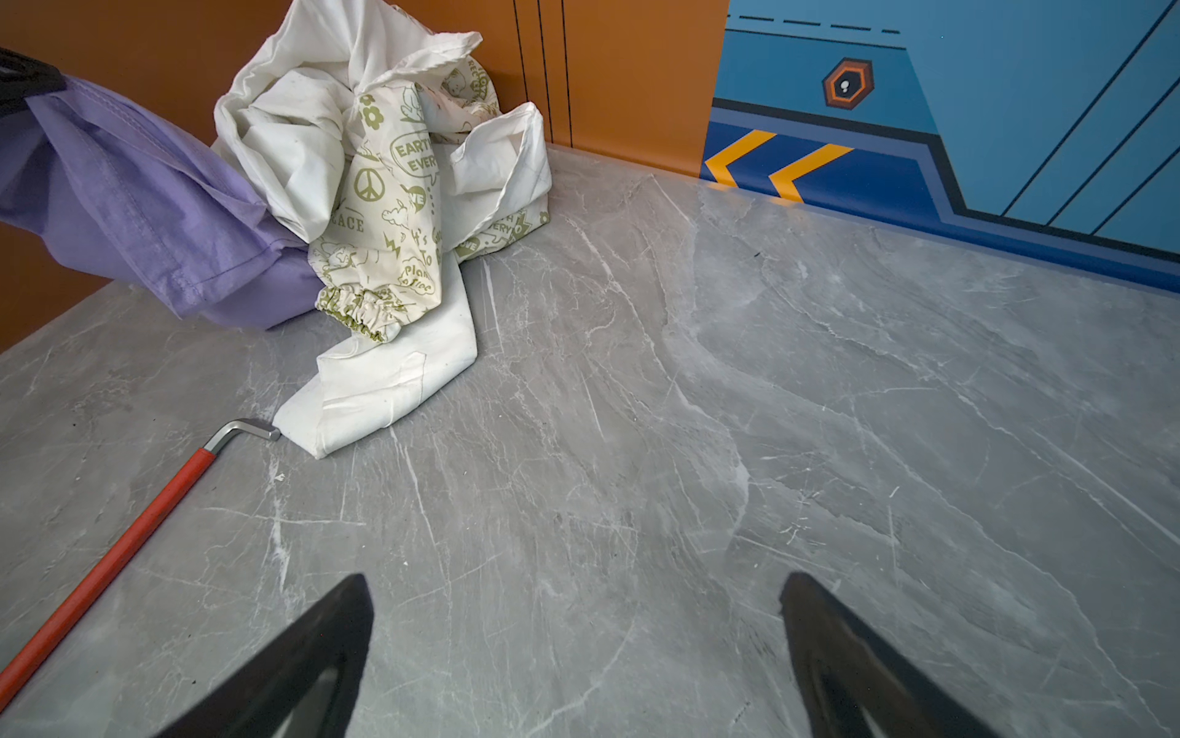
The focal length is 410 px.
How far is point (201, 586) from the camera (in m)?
0.295
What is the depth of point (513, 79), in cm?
61.1
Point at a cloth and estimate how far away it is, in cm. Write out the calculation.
Pixel: (140, 205)
Endpoints: (117, 280), (195, 138)
Span in the image = √((195 - 117)² + (280 - 138)²) = 162 px
True span ≈ 12.6 cm
Distance from the camera = focal length · true span / span in the image = 410 · 12.6 / 162 = 31.9 cm
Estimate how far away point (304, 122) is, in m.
0.388
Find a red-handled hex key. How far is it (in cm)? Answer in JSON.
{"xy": [108, 561], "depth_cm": 29.9}
